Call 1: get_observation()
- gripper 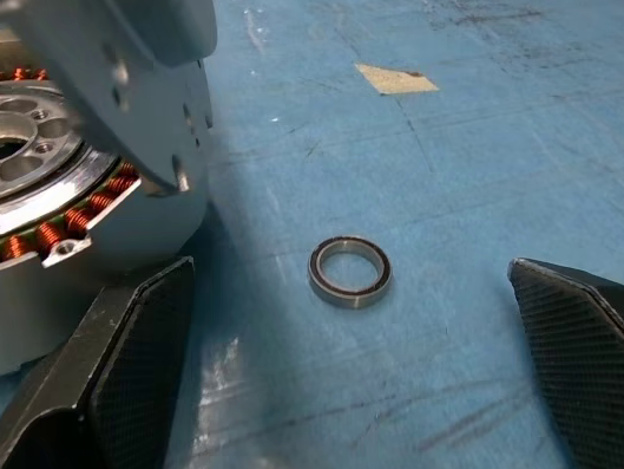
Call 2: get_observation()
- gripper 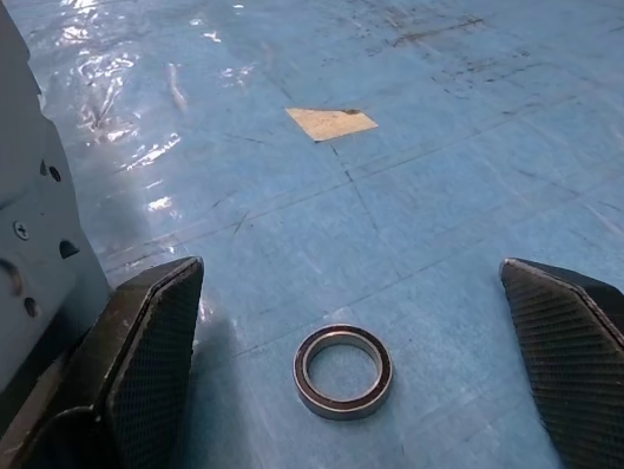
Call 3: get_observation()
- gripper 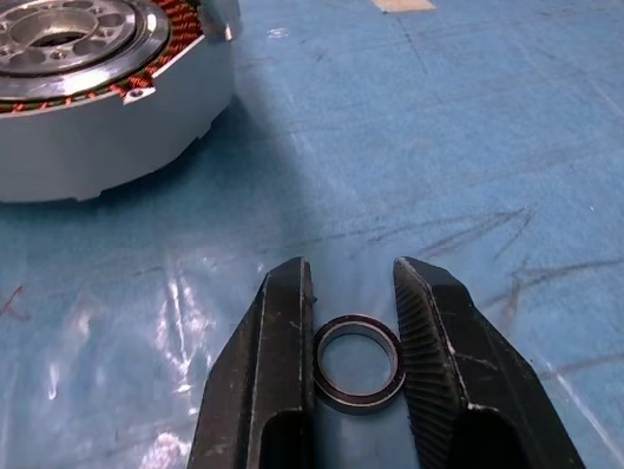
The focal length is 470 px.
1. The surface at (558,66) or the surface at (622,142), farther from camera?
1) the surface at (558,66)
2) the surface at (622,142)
1)
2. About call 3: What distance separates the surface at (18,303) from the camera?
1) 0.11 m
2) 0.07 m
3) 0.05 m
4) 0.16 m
1)
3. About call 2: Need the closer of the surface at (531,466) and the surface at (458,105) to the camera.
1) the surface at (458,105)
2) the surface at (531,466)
2)
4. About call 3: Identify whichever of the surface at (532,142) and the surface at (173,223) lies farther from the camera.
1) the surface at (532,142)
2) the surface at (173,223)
1)
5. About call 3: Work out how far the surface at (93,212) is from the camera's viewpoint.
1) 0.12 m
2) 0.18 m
1)
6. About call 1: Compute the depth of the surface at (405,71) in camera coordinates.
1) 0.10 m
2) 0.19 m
2)
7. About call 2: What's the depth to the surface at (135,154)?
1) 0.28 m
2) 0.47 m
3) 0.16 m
3)
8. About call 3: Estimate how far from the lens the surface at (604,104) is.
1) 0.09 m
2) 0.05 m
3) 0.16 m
3)
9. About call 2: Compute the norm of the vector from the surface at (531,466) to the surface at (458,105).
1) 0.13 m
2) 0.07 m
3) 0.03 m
1)
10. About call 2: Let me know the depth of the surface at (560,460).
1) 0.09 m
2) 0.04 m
1)
